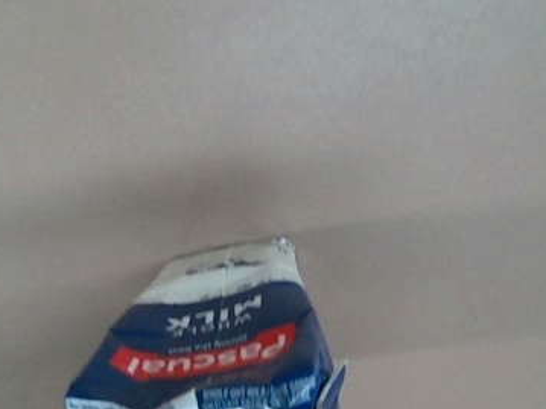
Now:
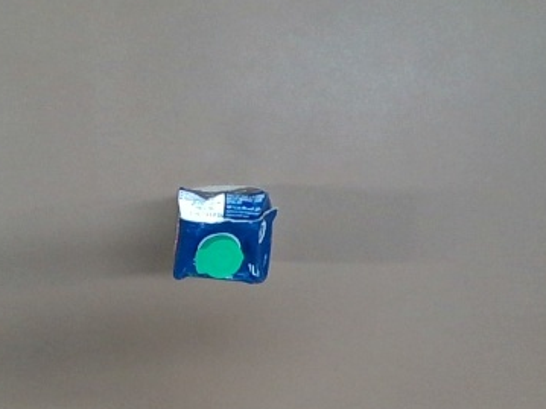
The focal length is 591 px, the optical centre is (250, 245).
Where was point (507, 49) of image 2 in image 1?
out of view
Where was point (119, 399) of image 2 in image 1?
out of view
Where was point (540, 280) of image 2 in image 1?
out of view
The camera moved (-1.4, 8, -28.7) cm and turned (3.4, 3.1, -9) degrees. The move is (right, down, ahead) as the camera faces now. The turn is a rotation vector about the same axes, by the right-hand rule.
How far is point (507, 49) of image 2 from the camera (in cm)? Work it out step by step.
Match in image 1: out of view, so can't triangulate
Estimated depth ~ 58.9 cm
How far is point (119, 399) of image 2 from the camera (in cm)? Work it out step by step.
Match in image 1: out of view, so can't triangulate
Estimated depth ~ 66.2 cm
